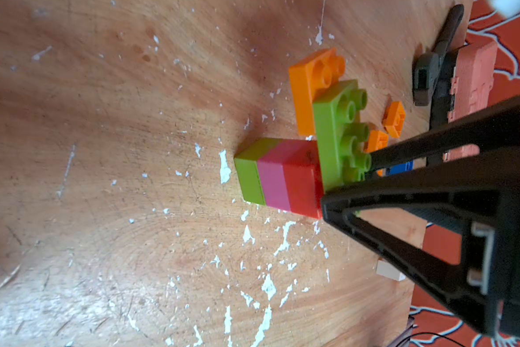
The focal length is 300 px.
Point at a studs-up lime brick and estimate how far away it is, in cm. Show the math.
Pixel: (340, 130)
Opposite edges: (317, 139), (369, 132)
Size in pixels = √((369 − 317)² + (139 − 132)²) = 52 px
Physical size ≈ 2.7 cm
Distance from the camera = focal length × physical size / size in pixels = 300 × 2.7 / 52 = 15.6 cm
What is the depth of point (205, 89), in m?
0.170
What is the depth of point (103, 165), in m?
0.137
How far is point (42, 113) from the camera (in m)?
0.117
